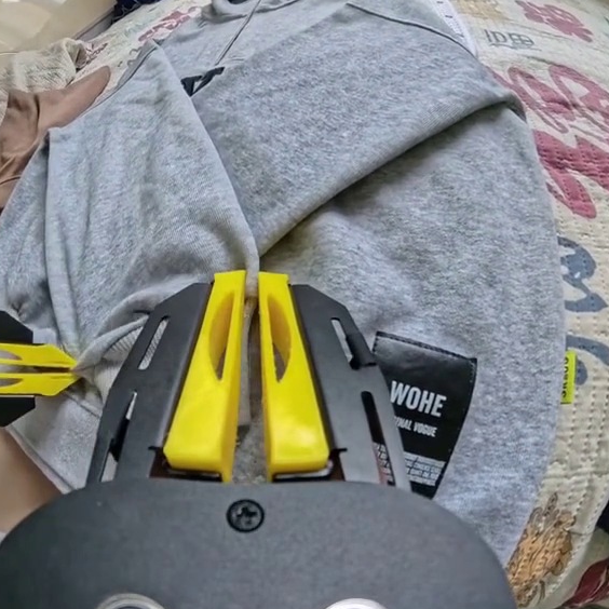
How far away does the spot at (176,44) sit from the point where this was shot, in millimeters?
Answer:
Approx. 390 mm
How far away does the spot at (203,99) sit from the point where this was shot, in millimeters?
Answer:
Approx. 269 mm
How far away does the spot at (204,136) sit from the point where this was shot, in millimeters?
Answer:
Approx. 226 mm
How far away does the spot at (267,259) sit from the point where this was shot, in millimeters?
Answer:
Approx. 192 mm
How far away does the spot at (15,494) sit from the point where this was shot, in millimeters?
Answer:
Approx. 177 mm
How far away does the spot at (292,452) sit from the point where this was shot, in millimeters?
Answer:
Approx. 64 mm
